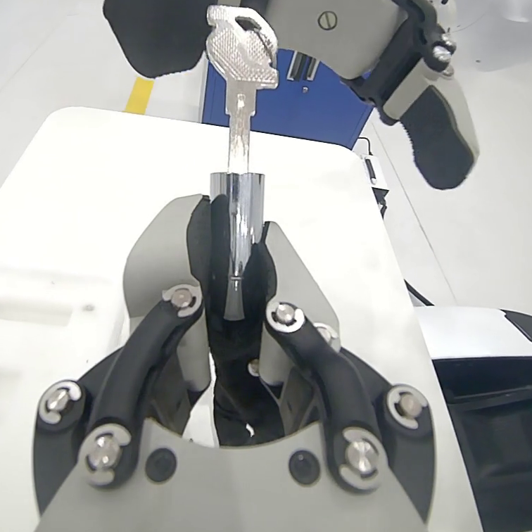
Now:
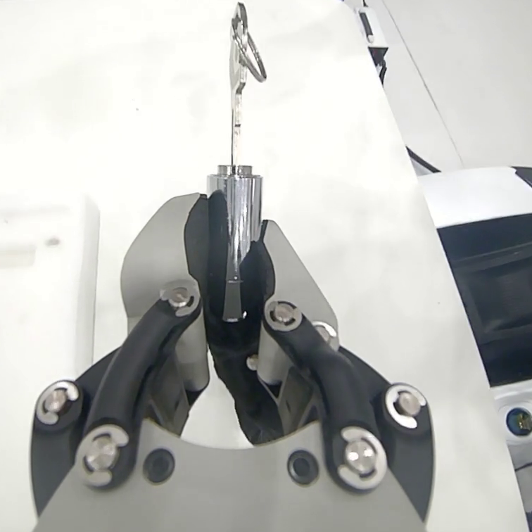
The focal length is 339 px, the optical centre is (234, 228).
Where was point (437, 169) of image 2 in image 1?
[431, 303]
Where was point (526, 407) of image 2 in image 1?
out of view
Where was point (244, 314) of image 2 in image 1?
moved
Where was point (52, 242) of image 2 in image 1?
[88, 308]
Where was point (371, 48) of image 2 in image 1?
[374, 189]
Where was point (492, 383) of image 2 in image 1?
out of view
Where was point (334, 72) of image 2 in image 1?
[344, 205]
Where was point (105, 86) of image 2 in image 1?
[155, 187]
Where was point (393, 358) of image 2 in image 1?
hidden
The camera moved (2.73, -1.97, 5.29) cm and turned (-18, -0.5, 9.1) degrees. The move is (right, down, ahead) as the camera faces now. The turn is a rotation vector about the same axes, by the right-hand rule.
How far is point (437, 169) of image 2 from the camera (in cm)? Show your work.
Match in image 1: (431, 303)
Lens distortion: small
With the camera's turn undone = (431, 303) rotated by (18, 0.5, -9.1) degrees = (435, 163)
Disparity in y = 163 - 169 = -6 px, too small to triangulate
Depth by eye ≈ 115.6 cm
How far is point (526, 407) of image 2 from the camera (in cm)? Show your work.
Match in image 1: out of view, so can't triangulate
Depth by eye ≈ 53.6 cm
